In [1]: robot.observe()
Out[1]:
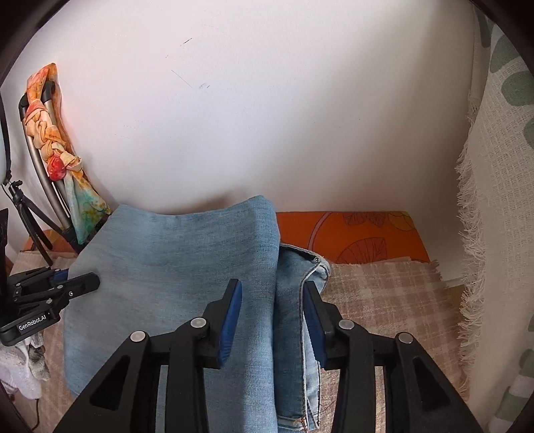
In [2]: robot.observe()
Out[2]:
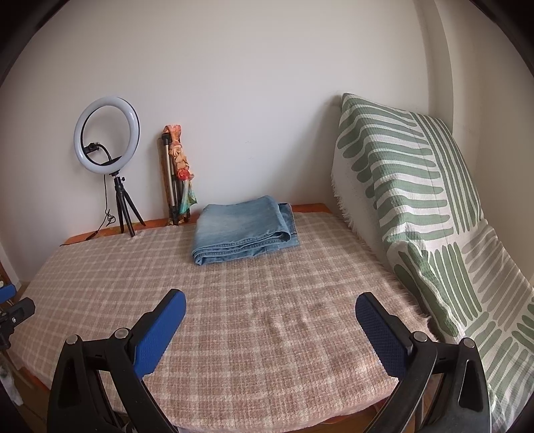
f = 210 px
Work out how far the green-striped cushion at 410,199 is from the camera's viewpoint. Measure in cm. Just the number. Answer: 45.7
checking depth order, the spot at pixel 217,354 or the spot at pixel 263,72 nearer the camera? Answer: spot at pixel 217,354
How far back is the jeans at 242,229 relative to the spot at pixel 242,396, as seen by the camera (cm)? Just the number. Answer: 30.9
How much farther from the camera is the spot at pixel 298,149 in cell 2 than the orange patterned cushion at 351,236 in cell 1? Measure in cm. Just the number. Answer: 40.5
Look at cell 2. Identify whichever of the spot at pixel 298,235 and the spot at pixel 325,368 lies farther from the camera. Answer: spot at pixel 298,235
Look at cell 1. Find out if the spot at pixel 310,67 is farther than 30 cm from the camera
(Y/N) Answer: N.
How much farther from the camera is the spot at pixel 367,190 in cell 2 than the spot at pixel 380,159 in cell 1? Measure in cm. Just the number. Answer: 34.1
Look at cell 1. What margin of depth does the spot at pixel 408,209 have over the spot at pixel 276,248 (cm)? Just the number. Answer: 6.9
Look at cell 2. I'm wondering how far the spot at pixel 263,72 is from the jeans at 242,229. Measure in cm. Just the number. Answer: 49.1
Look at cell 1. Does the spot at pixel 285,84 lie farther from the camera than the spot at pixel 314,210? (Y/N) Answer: N.
